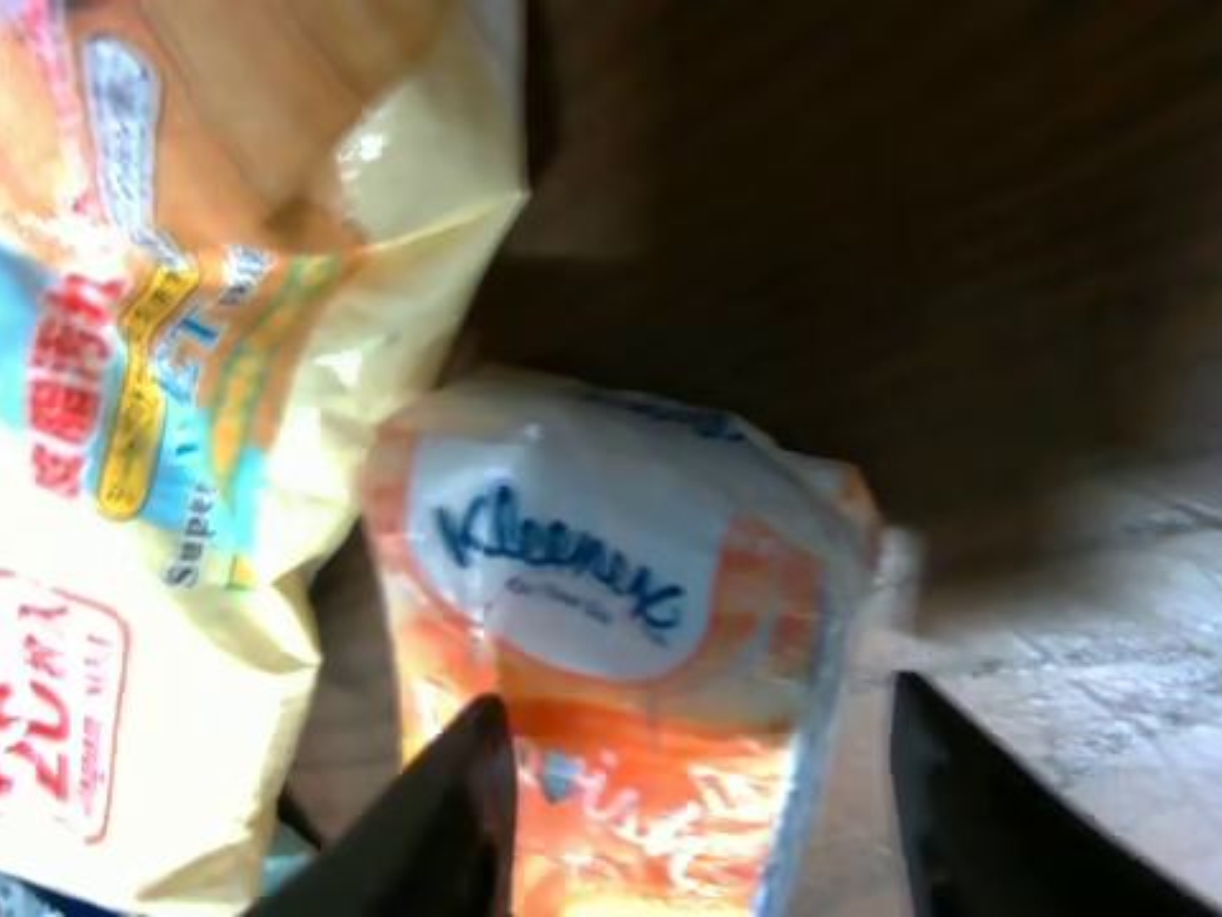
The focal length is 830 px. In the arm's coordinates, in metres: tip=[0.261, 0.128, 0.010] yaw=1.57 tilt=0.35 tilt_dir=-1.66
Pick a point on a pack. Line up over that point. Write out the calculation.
Pack: pixel (637, 638)
Going straight down, the gripper lands at: (678, 758)
Error right in the picture: about -0.003 m
Error up in the picture: about 0.019 m
Picture right, in the arm's axes = (cos(yaw), sin(yaw)) = (cos(1.57), sin(1.57)) = (0.001, 1.000)
Picture up, in the arm's axes = (-sin(yaw), cos(yaw)) = (-1.000, 0.001)
Move = error right * picture right + error up * picture up = -0.003 * (0.001, 1.000) + 0.019 * (-1.000, 0.001) = (-0.019, -0.003) m
Goal = tip + move = (0.261, 0.128) + (-0.019, -0.003) = (0.242, 0.125) m
Distance to move = sqrt((-0.019)^2 + (-0.003)^2) = 0.019 m
Lined up before moving (within 0.02 m)? 0.019 < 0.02, so yes
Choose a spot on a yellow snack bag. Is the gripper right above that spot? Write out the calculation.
Yellow snack bag: pixel (103, 383)
Going straight down, the gripper lands at: (678, 758)
Error right in the picture: about -0.069 m
Error up in the picture: about 0.039 m
Picture right, in the arm's axes = (cos(yaw), sin(yaw)) = (cos(1.57), sin(1.57)) = (0.001, 1.000)
Picture up, in the arm's axes = (-sin(yaw), cos(yaw)) = (-1.000, 0.001)
Move = error right * picture right + error up * picture up = -0.069 * (0.001, 1.000) + 0.039 * (-1.000, 0.001) = (-0.039, -0.069) m
Goal = tip + move = (0.261, 0.128) + (-0.039, -0.069) = (0.222, 0.059) m
Distance to move = sqrt((-0.039)^2 + (-0.069)^2) = 0.079 m
Lined up (within 0.02 m)? 0.079 >= 0.02, so no
